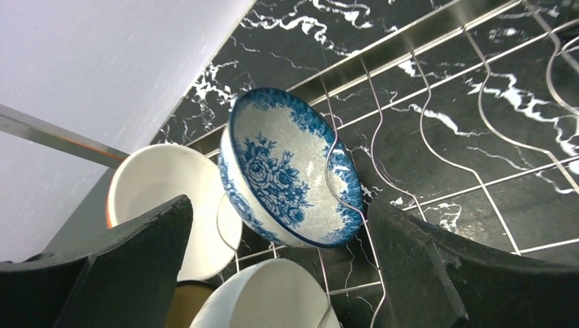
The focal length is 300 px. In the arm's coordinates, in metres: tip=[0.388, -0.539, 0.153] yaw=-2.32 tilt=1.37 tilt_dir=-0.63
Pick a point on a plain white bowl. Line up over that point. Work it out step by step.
Plain white bowl: pixel (165, 171)
Where the gripper would land: (330, 232)
Error right in the image ≈ -0.135 m
Error up in the image ≈ 0.061 m
Image right, in the arm's axes = (cos(yaw), sin(yaw)) = (cos(-2.32), sin(-2.32)) = (-0.681, -0.732)
Image up, in the arm's axes = (-sin(yaw), cos(yaw)) = (0.732, -0.681)
Move = error right · image right + error up · image up = -0.135 · (-0.681, -0.732) + 0.061 · (0.732, -0.681) = (0.137, 0.057) m
Target = tip + move = (0.388, -0.539) + (0.137, 0.057) = (0.525, -0.482) m
Length of the move = √(0.137² + 0.057²) = 0.148 m
Lined up before moving (within 0.02 m)? 0.148 ≥ 0.02, so no
